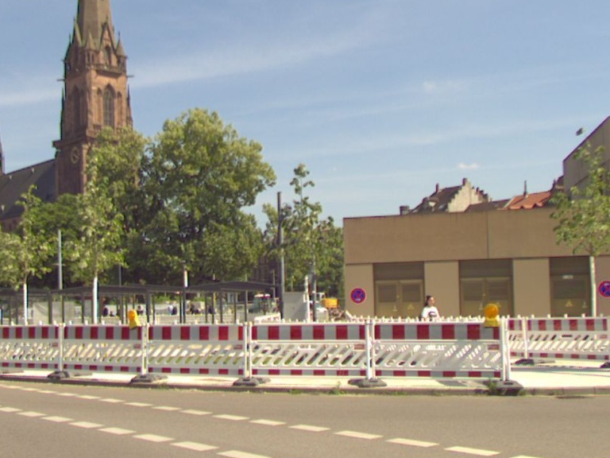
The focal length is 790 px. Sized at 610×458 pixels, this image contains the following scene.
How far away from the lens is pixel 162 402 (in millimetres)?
11373

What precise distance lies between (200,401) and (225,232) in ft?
213

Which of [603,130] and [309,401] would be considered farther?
[603,130]

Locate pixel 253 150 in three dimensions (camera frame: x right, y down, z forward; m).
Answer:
(-5.31, -7.54, 79.49)

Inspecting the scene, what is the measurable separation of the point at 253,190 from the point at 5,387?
63.1m

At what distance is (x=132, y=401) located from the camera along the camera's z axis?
11.8 meters

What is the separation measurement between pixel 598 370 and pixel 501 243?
13101 mm

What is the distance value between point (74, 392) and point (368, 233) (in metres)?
18.3

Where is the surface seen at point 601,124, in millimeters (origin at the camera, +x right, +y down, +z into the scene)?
(10369, -3571, 30450)

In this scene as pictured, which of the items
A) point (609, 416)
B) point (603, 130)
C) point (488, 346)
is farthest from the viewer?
point (603, 130)

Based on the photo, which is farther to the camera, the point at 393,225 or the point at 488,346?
the point at 393,225

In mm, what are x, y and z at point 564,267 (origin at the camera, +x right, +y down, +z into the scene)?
(8892, 1347, 29363)

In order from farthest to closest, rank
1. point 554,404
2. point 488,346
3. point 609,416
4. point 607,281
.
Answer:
point 607,281, point 488,346, point 554,404, point 609,416

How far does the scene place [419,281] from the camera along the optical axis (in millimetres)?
29971

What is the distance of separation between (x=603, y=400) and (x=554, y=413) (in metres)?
2.26

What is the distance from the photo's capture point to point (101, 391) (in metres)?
13.6

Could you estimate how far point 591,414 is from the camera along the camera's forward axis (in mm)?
10038

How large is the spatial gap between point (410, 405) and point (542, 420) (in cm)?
199

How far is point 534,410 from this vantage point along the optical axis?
1053 centimetres

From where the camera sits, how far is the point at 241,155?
241 ft

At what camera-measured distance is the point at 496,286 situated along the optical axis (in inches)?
1166

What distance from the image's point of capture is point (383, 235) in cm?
2991

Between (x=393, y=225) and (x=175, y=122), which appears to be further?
(x=175, y=122)
